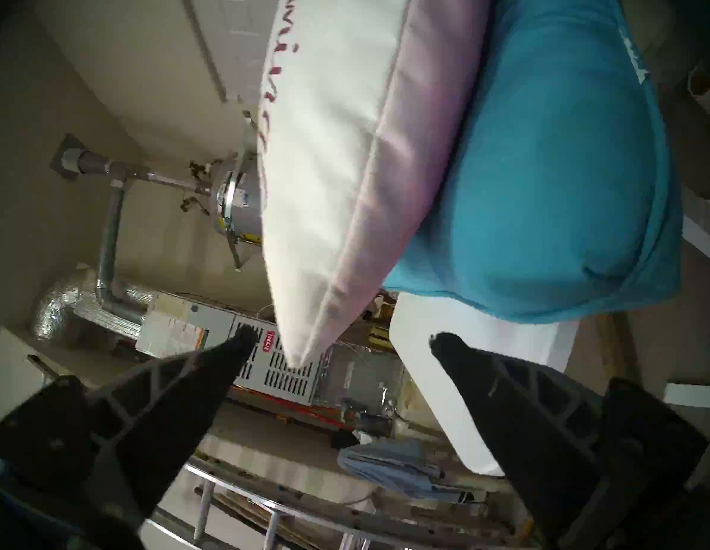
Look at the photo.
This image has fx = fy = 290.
| pixel (277, 223) distance from lens | 7 in |
| nearer of pixel (270, 470) and pixel (587, 209) | pixel (587, 209) |
| farther target (pixel (219, 51), pixel (315, 432)) | pixel (315, 432) |
| Euclidean distance pixel (568, 168) to pixel (219, 51) | 71 in |
| pixel (506, 110) to pixel (315, 432) dist | 83 in |
| pixel (568, 168) depth (from camera) | 4 in |
| camera-to-pixel (506, 110) distance | 5 in |
